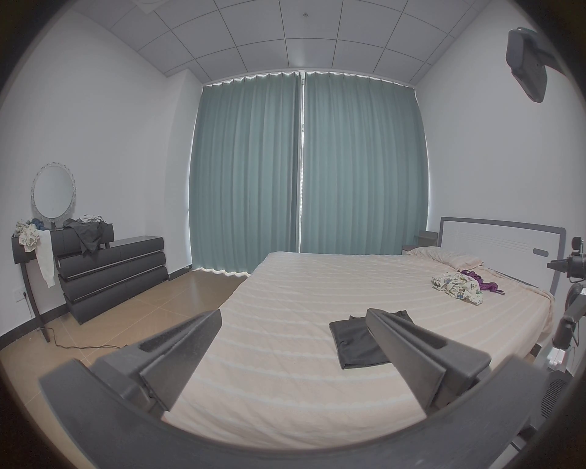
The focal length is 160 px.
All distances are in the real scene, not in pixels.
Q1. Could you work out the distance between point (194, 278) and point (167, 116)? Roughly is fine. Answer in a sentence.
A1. The Euclidean distance from point (194, 278) to point (167, 116) measures 7 ft.

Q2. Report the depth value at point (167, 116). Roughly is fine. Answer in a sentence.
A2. Relative to the camera, point (167, 116) sits at a depth of 5 ft.

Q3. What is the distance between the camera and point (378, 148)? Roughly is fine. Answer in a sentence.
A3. Point (378, 148) appears at a camera distance of 6 ft.

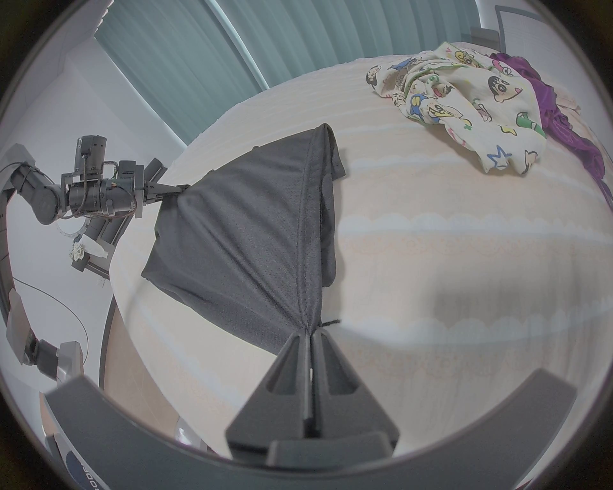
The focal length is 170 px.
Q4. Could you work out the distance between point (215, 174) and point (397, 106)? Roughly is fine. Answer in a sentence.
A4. The Euclidean distance from point (215, 174) to point (397, 106) measures 1 ft.

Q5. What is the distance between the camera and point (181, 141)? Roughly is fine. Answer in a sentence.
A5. Point (181, 141) appears at a camera distance of 6 ft.

